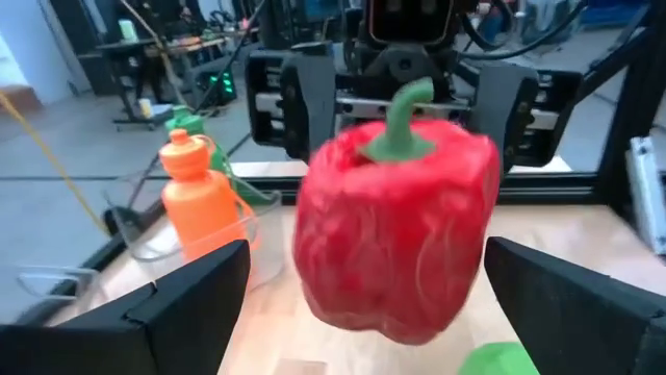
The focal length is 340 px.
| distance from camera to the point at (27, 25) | 4.41 m. |
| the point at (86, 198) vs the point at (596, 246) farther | The point at (86, 198). |
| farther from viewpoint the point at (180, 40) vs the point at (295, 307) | The point at (180, 40). |
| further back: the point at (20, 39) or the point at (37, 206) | The point at (20, 39). |
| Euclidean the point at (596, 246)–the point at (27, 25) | 6.34 m. |
